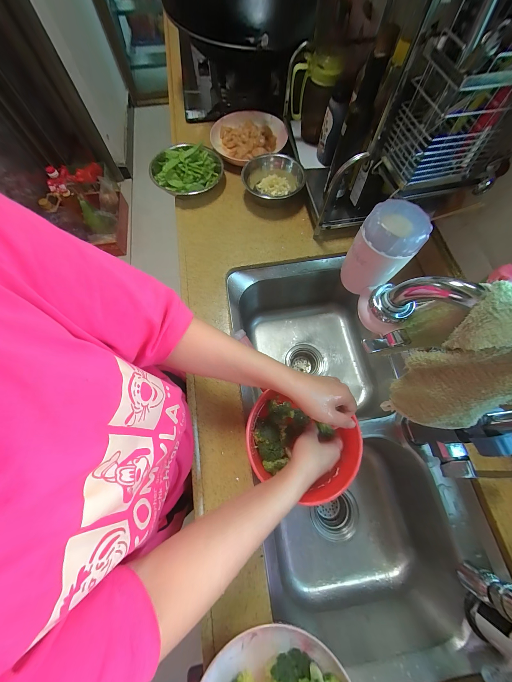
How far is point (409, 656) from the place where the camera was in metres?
0.351

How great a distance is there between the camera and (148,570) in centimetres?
22.6

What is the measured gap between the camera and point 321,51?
0.512 m

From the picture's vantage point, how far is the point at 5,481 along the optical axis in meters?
0.135

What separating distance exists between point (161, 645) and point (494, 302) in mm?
375

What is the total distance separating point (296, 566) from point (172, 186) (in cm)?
91.0

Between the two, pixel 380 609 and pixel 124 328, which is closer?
pixel 124 328

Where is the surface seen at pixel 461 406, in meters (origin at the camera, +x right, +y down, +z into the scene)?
(0.202, 0.064, 0.237)

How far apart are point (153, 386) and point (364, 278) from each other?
0.264m

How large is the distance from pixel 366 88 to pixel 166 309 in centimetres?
48.7

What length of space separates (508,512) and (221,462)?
0.468m

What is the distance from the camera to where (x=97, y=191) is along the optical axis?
145.7 cm

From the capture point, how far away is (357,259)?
26.8 centimetres

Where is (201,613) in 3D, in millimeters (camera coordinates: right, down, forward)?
(-48, 239, 211)

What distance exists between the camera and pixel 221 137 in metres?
0.679

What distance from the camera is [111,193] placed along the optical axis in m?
1.435

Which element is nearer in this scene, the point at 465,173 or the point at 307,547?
the point at 465,173

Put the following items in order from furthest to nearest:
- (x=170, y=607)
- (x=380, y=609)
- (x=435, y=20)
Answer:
(x=380, y=609) → (x=435, y=20) → (x=170, y=607)

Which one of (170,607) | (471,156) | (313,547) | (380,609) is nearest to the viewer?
(170,607)

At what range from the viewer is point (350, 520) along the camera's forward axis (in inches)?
21.07

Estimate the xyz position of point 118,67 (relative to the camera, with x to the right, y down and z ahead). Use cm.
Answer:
(-101.0, -201.0, 176.8)

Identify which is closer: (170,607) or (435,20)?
(170,607)

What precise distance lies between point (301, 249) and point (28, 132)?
1737 mm
